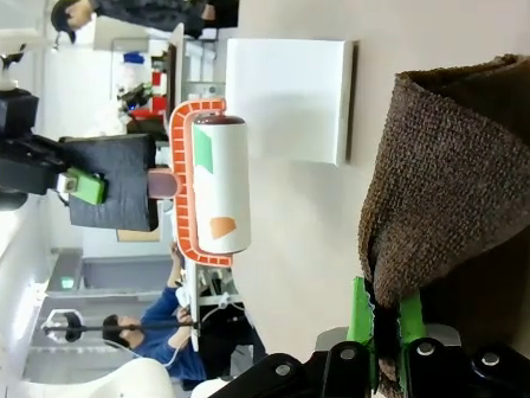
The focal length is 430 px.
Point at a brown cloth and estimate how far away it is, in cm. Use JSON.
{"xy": [460, 181], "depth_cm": 12.0}
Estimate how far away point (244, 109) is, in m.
0.37
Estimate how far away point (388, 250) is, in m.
0.13
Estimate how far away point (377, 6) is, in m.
0.31
